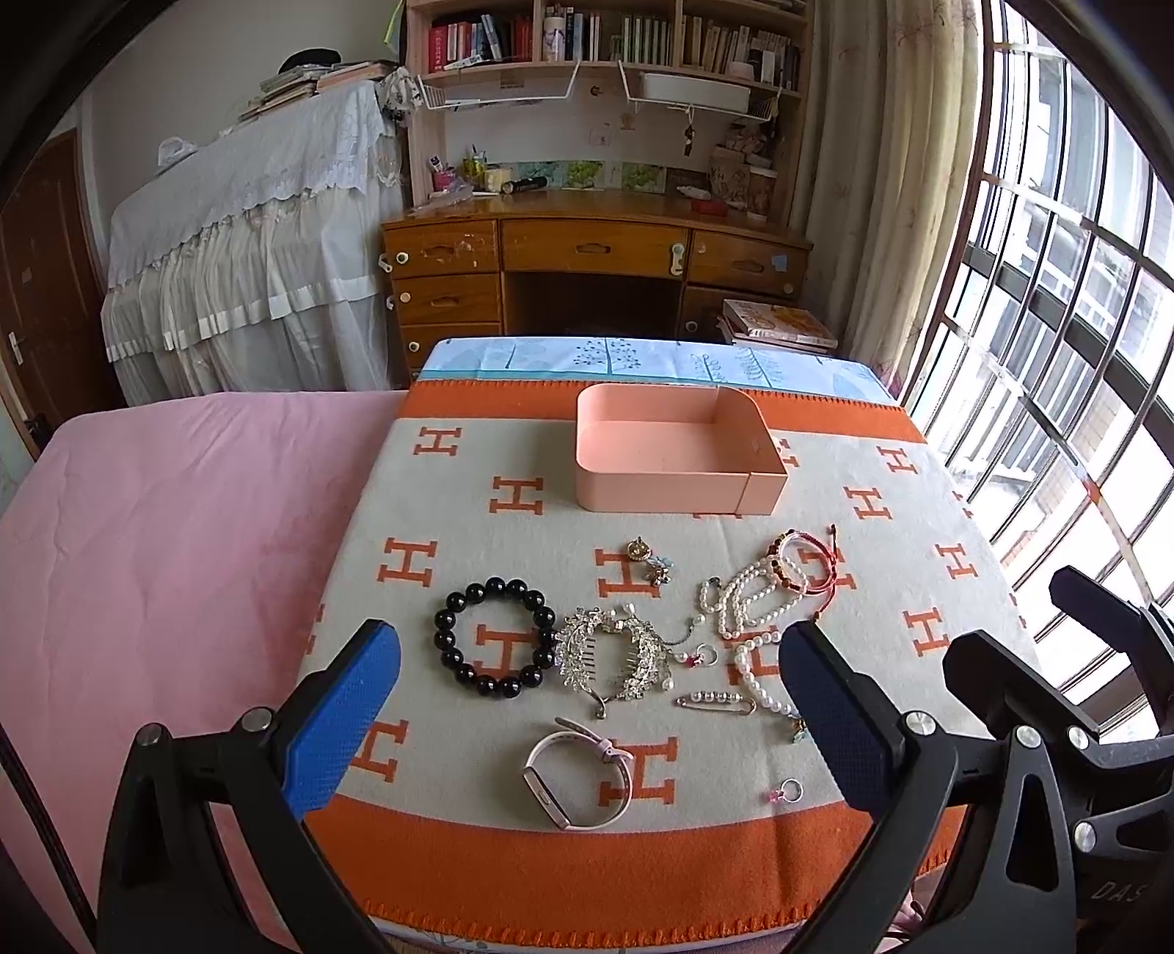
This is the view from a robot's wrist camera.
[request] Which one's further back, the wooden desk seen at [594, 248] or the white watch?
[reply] the wooden desk
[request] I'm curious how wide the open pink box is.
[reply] 0.192 m
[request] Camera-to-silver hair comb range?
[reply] 0.293 m
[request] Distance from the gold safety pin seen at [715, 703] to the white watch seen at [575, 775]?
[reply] 0.102 m
